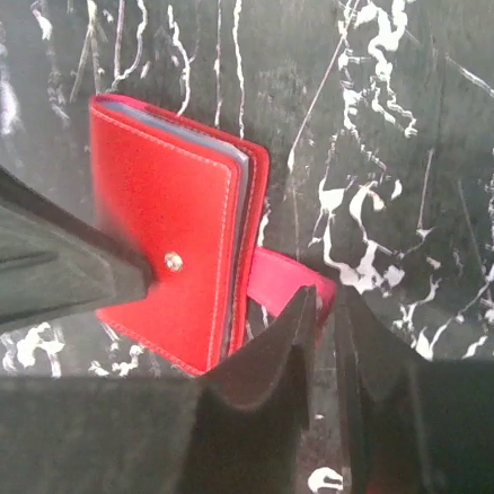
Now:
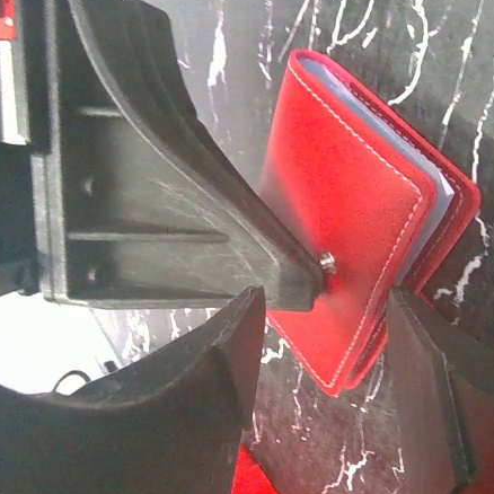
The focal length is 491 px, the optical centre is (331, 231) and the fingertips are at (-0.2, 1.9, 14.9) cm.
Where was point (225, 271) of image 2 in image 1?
[61, 284]
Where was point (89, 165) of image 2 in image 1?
out of view
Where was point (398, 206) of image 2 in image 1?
[215, 186]
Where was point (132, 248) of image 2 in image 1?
out of view
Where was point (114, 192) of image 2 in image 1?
out of view
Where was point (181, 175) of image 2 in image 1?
out of view
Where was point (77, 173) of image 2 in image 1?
out of view
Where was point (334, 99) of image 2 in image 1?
[137, 122]
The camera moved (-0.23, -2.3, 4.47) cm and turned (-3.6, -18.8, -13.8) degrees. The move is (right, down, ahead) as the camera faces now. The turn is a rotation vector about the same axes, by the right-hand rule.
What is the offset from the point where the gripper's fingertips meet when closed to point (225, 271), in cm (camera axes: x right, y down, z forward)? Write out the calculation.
In image 1: (61, 284)
Lens distortion: small
Without the rotation = (61, 284) rotated by (3.6, 18.8, 13.8) degrees = (243, 208)
Shift in y = 208 - 271 = -63 px
Pixels from centre = 208 - 231 = -23 px
Depth = (focal length * move down - pixels from centre * move ahead) / shift = (491 * (-2.3) - (-23) * 4.47) / (-63) = (-1129.3 - (-102.81)) / (-63) = -1026.49 / (-63) = 16.3 cm
Right of the camera = (x - centre x) * depth / focal length = (225 - 331) * 16.3 / 491 = -3.5 cm
Down from the camera = (y - centre y) * depth / focal length = (271 - 231) * 16.3 / 491 = 1.3 cm
Offset = (right, down, depth) - fingertips = (-3.5, 1.3, 16.3) - (-0.2, 1.9, 14.9) = (-3.3, -0.6, 1.4) cm
Is that point where the fingertips would close? maybe
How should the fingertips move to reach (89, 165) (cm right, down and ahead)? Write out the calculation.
In image 1: out of view, so can't triangulate
Estimated depth ~ 15.2 cm
Right of the camera = (x - centre x) * depth / focal length = (89 - 331) * 15.2 / 491 = -7.5 cm
Down from the camera = (y - centre y) * depth / focal length = (165 - 231) * 15.2 / 491 = -2.0 cm
Offset = (right, down, depth) - fingertips = (-7.5, -2.0, 15.2) - (-0.2, 1.9, 14.9) = (-7.3, -3.9, 0.3) cm
Is that point where the fingertips would close? no
